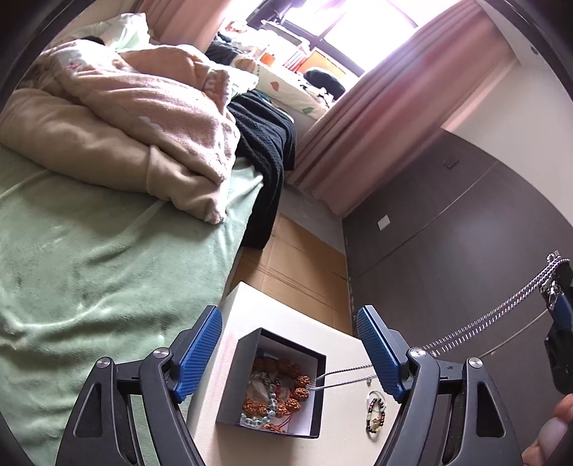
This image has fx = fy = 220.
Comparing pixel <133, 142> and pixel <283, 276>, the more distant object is pixel <283, 276>.
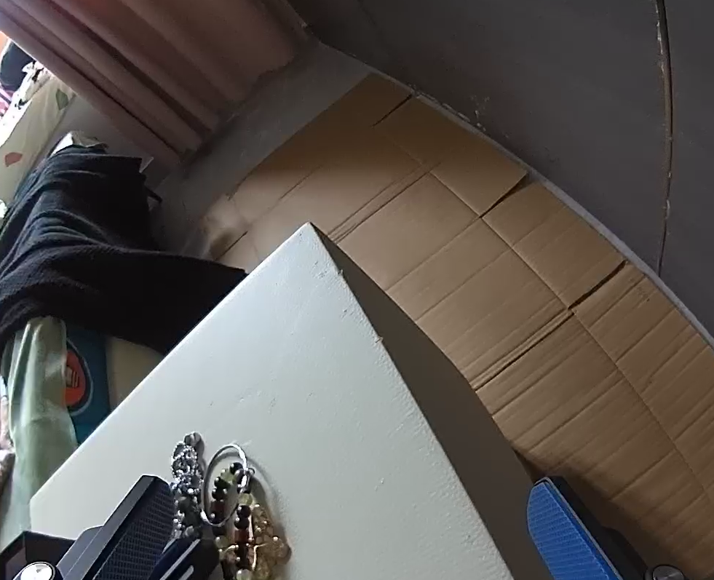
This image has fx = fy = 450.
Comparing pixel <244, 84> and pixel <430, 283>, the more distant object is pixel <244, 84>.
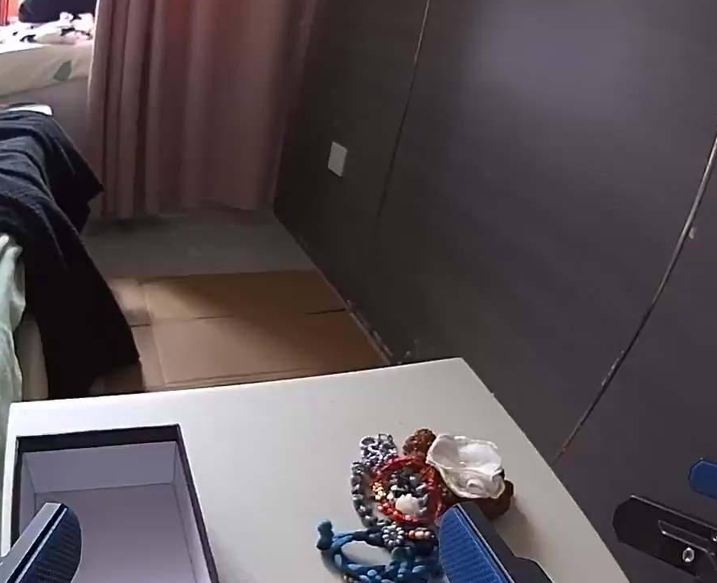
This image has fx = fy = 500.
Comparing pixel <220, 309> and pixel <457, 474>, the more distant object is pixel <220, 309>.
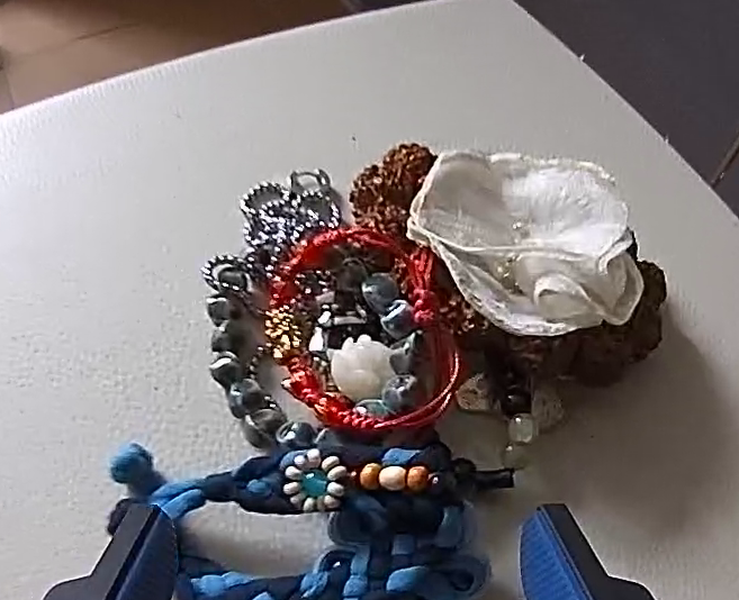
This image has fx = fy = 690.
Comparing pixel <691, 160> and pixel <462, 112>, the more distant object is pixel <691, 160>.
